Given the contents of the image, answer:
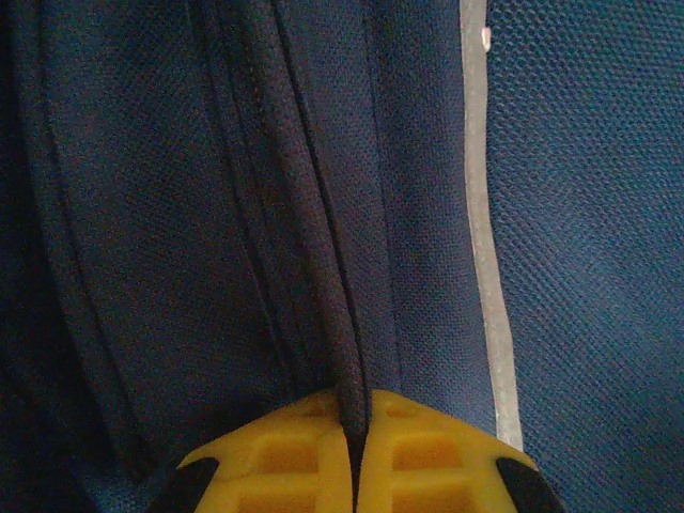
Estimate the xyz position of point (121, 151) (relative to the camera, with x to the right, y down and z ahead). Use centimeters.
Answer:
(-4.4, -2.2, 8.5)

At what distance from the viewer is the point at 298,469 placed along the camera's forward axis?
0.071 meters

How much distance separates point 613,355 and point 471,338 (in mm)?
42

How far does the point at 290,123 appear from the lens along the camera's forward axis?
7.0 cm

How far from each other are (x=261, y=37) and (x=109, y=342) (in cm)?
6.6

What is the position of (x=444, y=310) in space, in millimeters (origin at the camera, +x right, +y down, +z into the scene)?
(25, 12, 100)

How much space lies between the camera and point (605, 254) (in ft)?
0.347

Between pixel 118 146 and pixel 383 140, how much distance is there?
0.055 m

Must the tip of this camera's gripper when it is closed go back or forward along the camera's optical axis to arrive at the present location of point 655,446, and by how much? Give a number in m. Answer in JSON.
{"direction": "forward", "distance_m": 0.024}

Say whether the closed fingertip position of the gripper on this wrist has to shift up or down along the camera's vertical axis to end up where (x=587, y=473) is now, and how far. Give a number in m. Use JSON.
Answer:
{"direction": "down", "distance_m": 0.025}

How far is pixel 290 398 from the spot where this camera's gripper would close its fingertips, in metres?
0.013

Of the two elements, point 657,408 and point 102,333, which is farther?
point 657,408

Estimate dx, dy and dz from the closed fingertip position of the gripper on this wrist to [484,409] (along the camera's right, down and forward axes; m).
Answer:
(0.035, 0.004, 0.013)

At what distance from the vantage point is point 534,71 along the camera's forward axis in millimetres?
91

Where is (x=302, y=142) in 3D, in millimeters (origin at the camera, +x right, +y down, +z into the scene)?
(-6, -20, 71)

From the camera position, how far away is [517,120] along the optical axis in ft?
0.301

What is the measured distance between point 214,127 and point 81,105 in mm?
27

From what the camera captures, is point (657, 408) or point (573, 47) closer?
point (573, 47)

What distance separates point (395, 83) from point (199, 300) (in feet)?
0.204

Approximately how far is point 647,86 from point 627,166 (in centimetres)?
1.8

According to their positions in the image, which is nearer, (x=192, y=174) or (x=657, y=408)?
(x=192, y=174)

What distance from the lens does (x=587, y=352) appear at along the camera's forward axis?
0.358 feet

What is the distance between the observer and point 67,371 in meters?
0.088

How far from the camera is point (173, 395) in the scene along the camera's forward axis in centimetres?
9.0

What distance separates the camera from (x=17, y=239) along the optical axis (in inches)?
3.23
